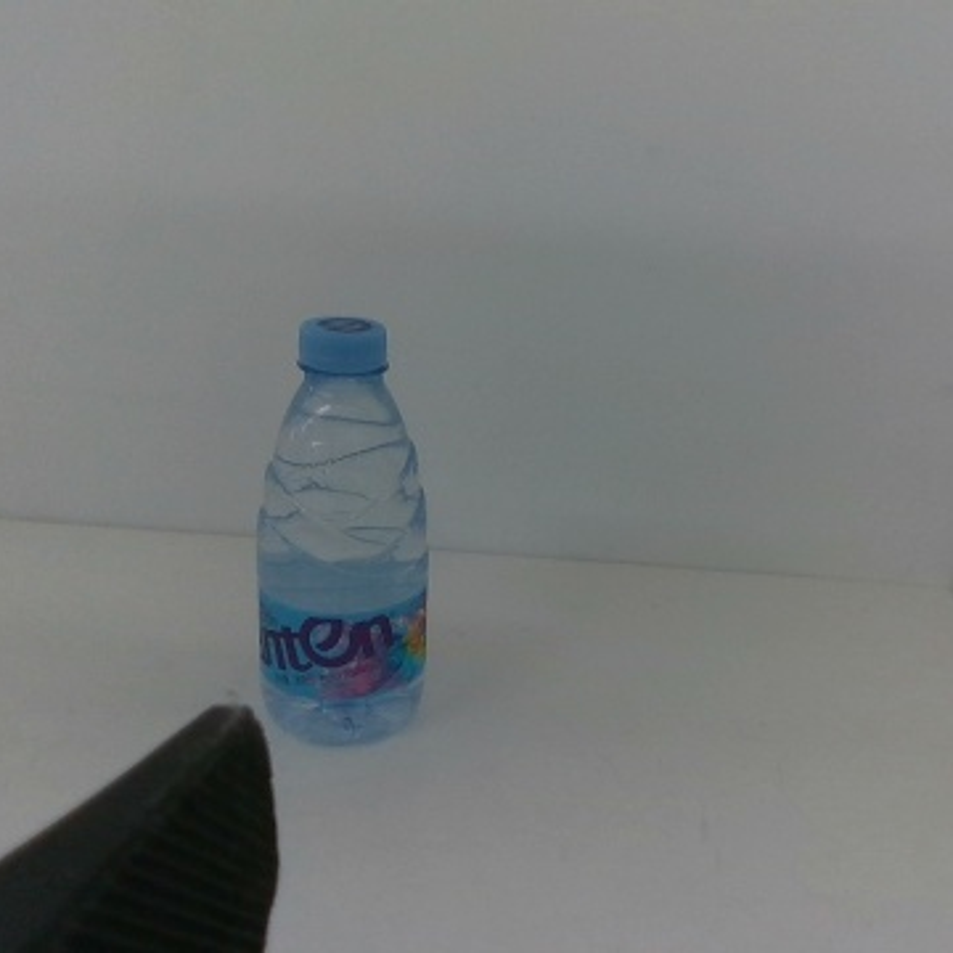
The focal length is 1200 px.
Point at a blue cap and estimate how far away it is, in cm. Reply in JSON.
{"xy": [345, 342], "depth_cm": 43.2}
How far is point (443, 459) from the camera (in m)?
0.647
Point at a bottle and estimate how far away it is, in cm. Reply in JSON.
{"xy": [345, 559], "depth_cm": 44.7}
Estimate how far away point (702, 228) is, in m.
0.599
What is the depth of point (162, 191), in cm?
59.8
